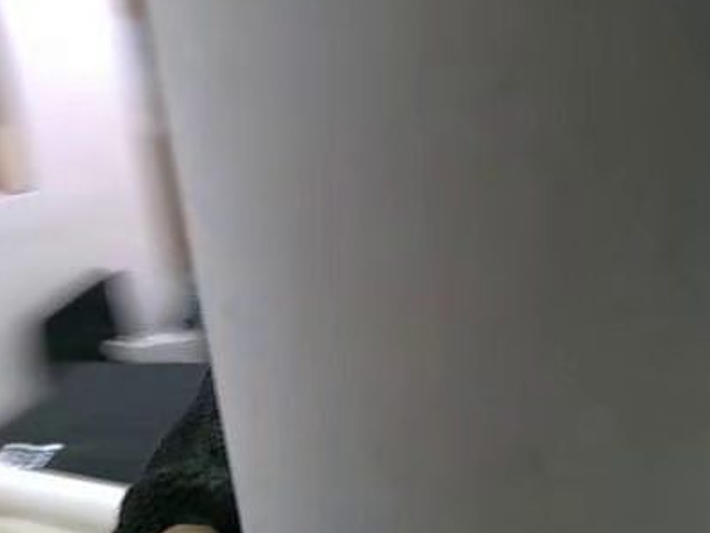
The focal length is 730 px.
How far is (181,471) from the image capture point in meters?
0.069

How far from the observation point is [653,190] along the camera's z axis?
40mm

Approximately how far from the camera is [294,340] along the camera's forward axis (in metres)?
0.052

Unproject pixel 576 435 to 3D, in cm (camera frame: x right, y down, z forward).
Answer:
(1.5, 1.1, 4.9)

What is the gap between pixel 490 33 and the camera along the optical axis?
3.8cm

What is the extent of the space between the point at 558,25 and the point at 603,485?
1.25 inches

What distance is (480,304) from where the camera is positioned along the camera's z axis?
0.148 feet

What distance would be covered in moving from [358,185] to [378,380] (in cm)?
1.4

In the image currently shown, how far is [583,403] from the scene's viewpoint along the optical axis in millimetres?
47

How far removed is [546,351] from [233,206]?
24mm

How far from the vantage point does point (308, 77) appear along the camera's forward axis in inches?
1.69

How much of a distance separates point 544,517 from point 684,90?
0.031 meters

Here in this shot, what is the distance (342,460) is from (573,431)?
17 mm

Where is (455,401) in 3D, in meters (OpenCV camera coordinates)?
(0.007, 0.009, 0.049)

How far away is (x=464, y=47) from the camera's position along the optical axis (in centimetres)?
3.9

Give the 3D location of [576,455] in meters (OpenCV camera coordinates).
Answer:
(0.015, 0.013, 0.049)

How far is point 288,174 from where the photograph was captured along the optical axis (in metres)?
0.047
